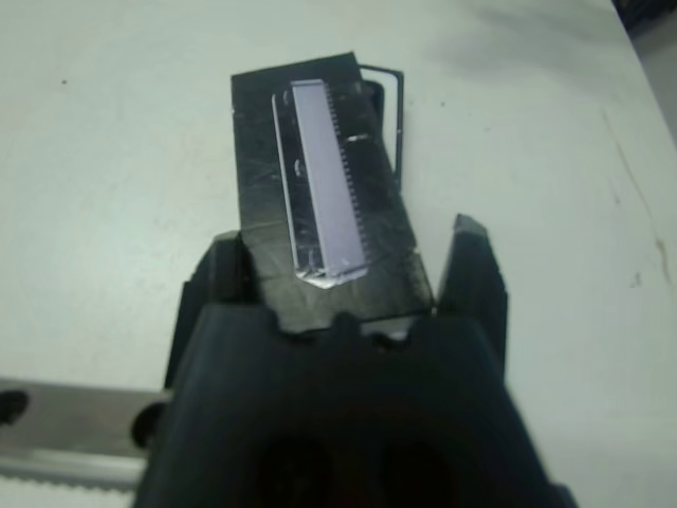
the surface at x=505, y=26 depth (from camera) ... 23 cm
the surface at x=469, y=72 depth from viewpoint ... 20 cm
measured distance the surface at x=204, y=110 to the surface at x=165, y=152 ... 3 cm
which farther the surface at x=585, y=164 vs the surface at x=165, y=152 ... the surface at x=585, y=164
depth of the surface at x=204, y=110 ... 16 cm
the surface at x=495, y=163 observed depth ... 17 cm
